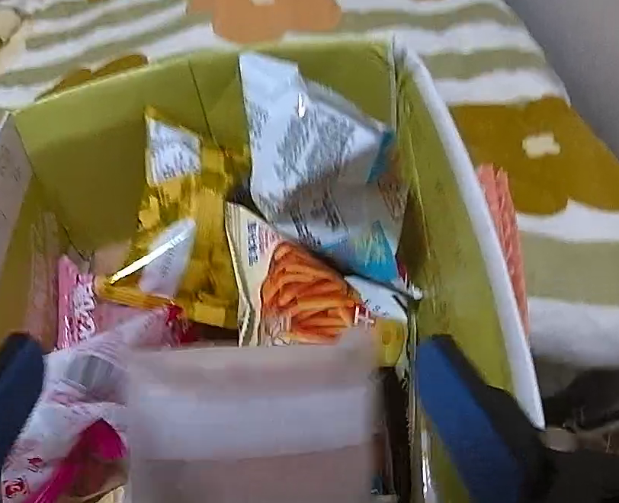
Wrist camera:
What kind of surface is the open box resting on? It is resting on a soft-looking cloth with stripes and large flowers.
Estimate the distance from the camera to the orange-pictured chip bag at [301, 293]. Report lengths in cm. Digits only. 21.5
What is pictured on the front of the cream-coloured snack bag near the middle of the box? Orange, fry-like sticks
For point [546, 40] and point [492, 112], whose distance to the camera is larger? point [546, 40]
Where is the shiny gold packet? Inside the open box
